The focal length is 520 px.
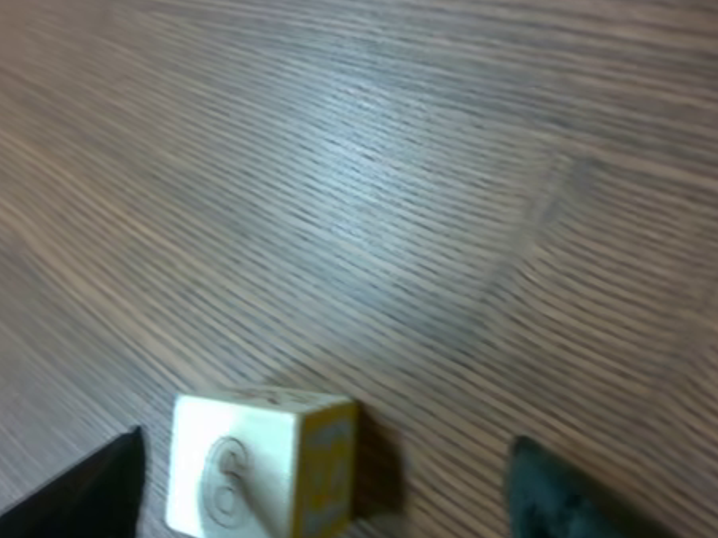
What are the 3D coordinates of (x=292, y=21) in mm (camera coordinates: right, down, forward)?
(-19, -71, 148)

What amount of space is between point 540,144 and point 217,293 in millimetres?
92

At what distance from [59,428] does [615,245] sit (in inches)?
6.76

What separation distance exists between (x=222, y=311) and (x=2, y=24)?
6.82 inches

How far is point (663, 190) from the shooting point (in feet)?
0.347

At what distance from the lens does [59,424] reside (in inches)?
6.50

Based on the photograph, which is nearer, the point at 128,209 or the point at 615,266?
the point at 615,266

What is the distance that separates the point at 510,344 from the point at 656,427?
0.100 feet

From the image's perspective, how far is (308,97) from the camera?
0.464 ft

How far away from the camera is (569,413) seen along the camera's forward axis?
0.353 ft

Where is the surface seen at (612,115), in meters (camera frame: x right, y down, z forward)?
(0.053, -0.032, 0.111)

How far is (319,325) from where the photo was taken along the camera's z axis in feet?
0.432

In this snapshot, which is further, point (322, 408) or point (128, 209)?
point (128, 209)

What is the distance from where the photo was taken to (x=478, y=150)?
4.77 inches

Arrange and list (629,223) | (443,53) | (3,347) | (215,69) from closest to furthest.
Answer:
(629,223), (443,53), (215,69), (3,347)

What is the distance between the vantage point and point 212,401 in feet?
0.352

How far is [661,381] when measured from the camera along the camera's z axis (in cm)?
10.2
